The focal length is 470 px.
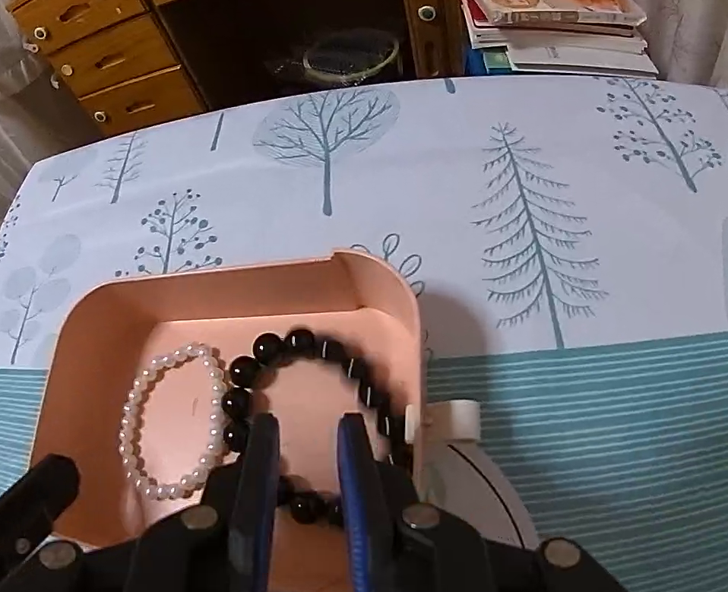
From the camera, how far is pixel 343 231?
0.830ft

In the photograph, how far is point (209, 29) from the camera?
939 mm

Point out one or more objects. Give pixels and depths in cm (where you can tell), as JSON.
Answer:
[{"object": "black bead bracelet", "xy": [305, 349]}, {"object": "pearl bracelet", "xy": [172, 425]}, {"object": "pink tray", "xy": [93, 345], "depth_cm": 21.4}, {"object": "bench", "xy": [646, 429], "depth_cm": 17.6}]

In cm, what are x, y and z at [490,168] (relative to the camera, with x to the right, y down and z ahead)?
(7.4, -7.3, 25.6)

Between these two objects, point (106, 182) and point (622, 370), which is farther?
point (106, 182)

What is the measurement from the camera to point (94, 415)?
20.7 centimetres

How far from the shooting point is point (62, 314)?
26.4cm

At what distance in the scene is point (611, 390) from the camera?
187mm

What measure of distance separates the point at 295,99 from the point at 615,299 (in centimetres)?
25.2

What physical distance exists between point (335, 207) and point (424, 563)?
0.216m

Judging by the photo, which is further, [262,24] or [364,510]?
[262,24]

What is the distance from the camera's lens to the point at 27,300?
0.278m

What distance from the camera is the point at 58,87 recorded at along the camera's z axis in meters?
0.936

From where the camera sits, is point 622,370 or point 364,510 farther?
point 622,370

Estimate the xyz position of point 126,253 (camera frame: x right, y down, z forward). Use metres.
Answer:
(-0.156, -0.029, 0.278)

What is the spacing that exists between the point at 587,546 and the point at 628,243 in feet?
0.495

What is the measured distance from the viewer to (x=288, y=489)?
0.614 ft

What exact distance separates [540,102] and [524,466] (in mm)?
227
